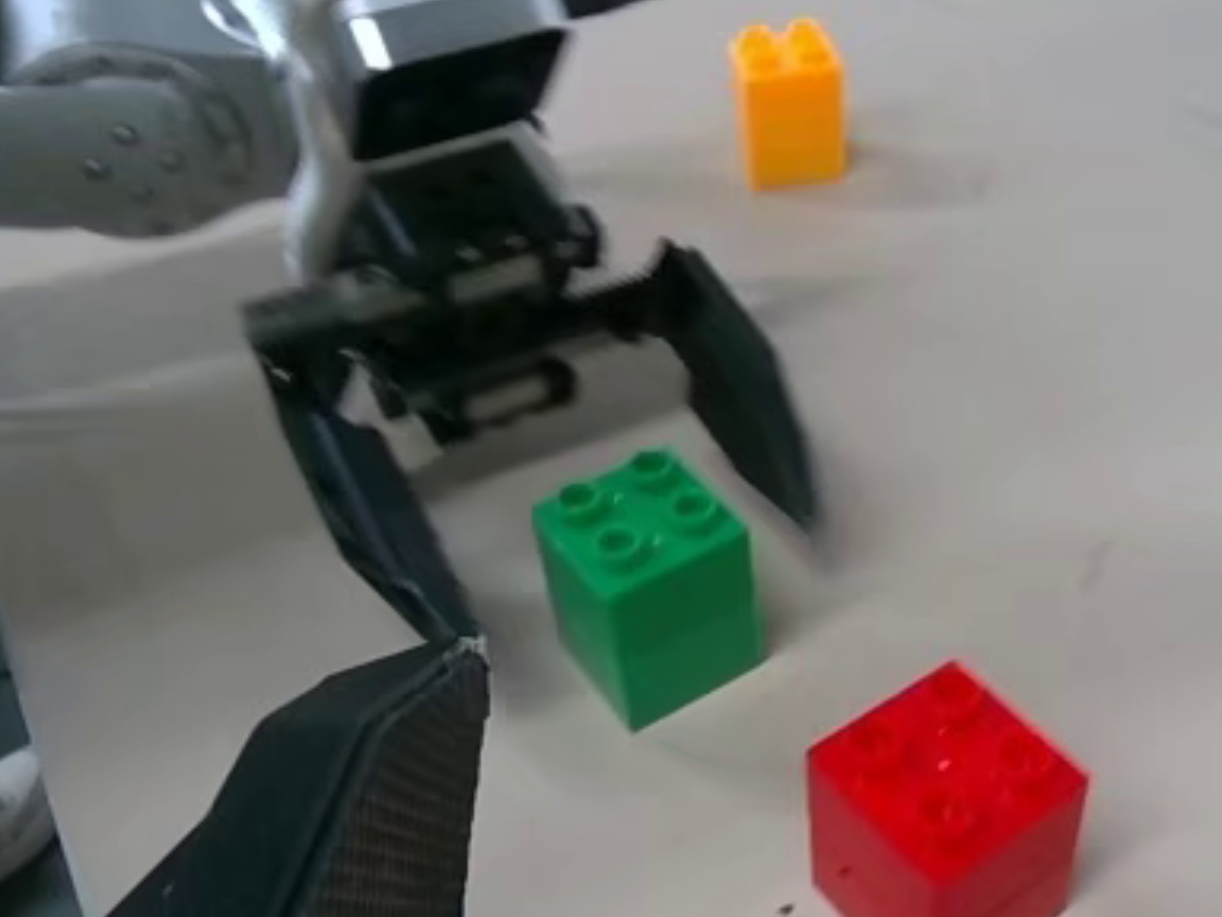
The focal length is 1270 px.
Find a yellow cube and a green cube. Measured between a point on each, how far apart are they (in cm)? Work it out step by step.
Yellow cube: at (784, 71), depth ≈ 37.4 cm
Green cube: at (644, 555), depth ≈ 22.2 cm
Gap across the image ≈ 14.4 cm
Depth gap = 37.4 − 22.2 = 15.2 cm
Distance = √(gap across the image² + depth gap²) = √(14.4² + 15.2²) = 20.9 cm
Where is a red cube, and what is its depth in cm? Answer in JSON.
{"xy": [946, 810], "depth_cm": 17.8}
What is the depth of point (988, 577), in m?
0.26
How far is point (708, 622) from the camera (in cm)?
23.5
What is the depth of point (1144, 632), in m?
0.25
